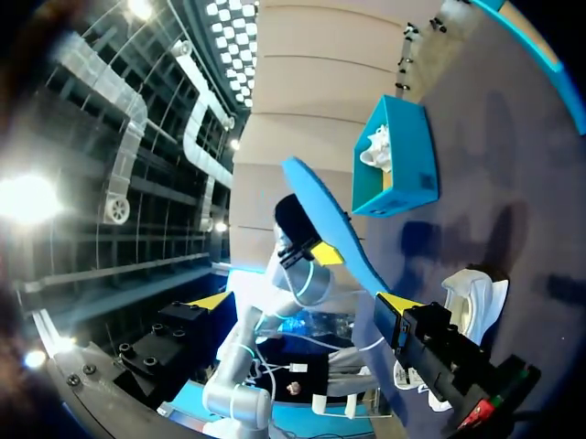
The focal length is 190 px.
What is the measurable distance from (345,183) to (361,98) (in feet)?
3.765

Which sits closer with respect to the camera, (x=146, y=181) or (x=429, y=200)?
(x=429, y=200)

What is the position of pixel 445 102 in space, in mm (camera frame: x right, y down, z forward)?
(358, -315, 321)

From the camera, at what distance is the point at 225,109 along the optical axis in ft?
15.312

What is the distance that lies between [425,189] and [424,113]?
0.258 meters

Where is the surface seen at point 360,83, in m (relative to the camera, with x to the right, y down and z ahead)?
(0.657, -1.713, 1.802)

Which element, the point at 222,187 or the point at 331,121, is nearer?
the point at 331,121

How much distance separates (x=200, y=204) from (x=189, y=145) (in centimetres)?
179.7

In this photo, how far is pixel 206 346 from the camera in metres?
0.066

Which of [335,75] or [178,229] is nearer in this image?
[335,75]

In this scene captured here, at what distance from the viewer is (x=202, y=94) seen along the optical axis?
11.502ft

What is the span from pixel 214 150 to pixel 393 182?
5801 mm

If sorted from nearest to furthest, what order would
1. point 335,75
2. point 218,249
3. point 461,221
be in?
point 461,221
point 335,75
point 218,249

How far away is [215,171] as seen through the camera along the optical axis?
5.121 meters

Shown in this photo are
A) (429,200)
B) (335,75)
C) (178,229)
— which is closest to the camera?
(429,200)

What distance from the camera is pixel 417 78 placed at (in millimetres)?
1417

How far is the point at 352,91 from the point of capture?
1.856 m

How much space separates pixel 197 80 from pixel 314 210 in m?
5.187

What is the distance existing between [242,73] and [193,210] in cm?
404.1

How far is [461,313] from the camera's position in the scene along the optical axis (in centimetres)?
23.4

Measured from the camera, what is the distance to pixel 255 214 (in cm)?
197.2

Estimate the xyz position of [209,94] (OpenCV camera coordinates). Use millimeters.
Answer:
(-2531, -3423, 3720)

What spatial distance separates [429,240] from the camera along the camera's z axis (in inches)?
16.78
